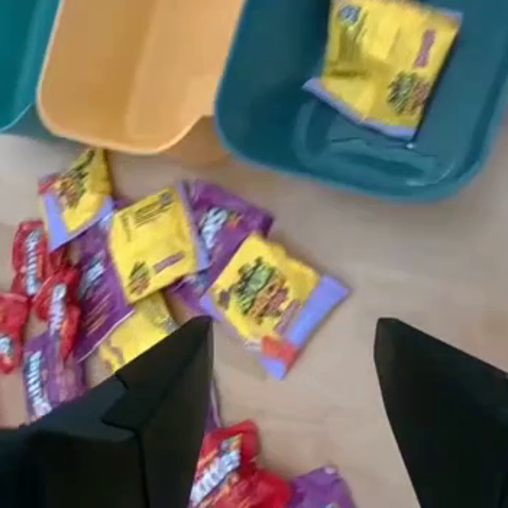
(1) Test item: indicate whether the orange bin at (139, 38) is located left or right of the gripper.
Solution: Left
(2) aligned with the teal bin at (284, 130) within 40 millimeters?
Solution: Yes
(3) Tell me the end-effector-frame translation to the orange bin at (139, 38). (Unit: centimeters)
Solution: 10.2 centimeters to the left; 8.3 centimeters up; 32.1 centimeters forward
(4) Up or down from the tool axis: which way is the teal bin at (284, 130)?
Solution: Up
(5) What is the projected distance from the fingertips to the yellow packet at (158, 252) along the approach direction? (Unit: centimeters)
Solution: 22.8 centimeters
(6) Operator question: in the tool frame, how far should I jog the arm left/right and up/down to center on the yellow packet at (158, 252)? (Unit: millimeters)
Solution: 79 millimeters to the left; 68 millimeters down
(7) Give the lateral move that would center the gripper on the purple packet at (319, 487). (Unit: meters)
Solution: 0.032 meters to the right
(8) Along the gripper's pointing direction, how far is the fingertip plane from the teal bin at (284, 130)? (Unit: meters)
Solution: 0.221 meters
